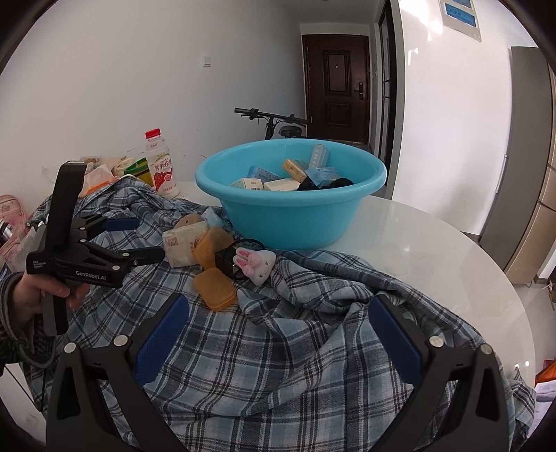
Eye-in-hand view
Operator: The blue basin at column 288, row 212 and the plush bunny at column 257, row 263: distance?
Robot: 2.7 inches
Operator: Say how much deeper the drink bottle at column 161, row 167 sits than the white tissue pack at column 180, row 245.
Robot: 6.7 inches
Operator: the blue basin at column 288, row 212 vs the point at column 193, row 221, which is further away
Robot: the point at column 193, row 221
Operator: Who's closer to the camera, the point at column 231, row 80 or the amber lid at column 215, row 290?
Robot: the amber lid at column 215, row 290
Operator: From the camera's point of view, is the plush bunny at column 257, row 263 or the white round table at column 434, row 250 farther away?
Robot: the white round table
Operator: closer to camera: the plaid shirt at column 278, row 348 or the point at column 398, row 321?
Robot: the point at column 398, row 321
